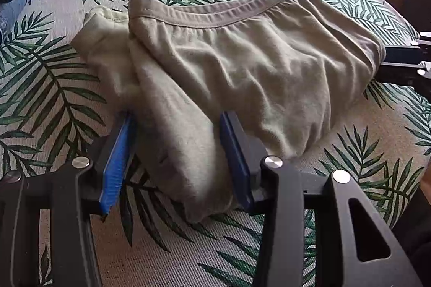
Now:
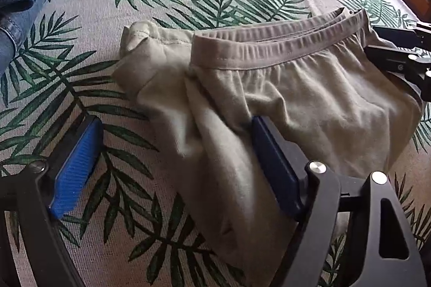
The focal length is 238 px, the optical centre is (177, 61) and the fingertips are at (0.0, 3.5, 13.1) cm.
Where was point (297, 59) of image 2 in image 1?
[228, 25]
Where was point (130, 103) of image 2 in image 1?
[89, 70]
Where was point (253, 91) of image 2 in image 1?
[184, 44]
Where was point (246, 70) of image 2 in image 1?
[174, 25]
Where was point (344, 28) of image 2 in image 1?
out of view
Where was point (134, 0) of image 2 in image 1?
out of view
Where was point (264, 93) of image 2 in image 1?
[194, 46]
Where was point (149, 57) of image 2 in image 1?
[97, 27]
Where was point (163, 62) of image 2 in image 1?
[109, 30]
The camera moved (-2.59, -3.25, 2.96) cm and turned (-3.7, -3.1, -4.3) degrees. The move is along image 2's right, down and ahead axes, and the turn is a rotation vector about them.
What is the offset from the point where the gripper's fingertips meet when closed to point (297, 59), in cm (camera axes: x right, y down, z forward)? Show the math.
Same point in image 1: (228, 25)
Lens distortion: too large to triangulate
Depth ≈ 13.5 cm
Right of the camera ≈ 7.5 cm
Down from the camera ≈ -0.2 cm
Offset = (right, down, depth) − fingertips = (7.5, -0.2, 13.5) − (0.0, 3.5, 13.1) = (7.5, -3.7, 0.4) cm
Is that point where the fingertips would close? no
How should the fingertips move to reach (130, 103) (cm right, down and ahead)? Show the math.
Same point in image 1: (89, 70)
Lens distortion: small
Corrected for the turn = (89, 70) rotated by (3.7, 3.1, 4.3) degrees = (103, 49)
Shift in y = 49 − 103 = -54 px
Pixels from centre = 49 − 61 = -12 px
Depth = (focal length × move down − pixels from centre × move ahead) ÷ shift = (238 × (-3.25) − (-12) × 2.96) ÷ (-54) = (-773.5 − (-35.52)) ÷ (-54) = -737.98 ÷ (-54) = 13.7 cm
Right of the camera = (x − centre x) × depth ÷ focal length = (130 − 177) × 13.7 ÷ 238 = -2.7 cm
Down from the camera = (y − centre y) × depth ÷ focal length = (103 − 61) × 13.7 ÷ 238 = 2.4 cm
Offset = (right, down, depth) − fingertips = (-2.7, 2.4, 13.7) − (0.0, 3.5, 13.1) = (-2.7, -1.1, 0.6) cm
Is that point where the fingertips would close? maybe
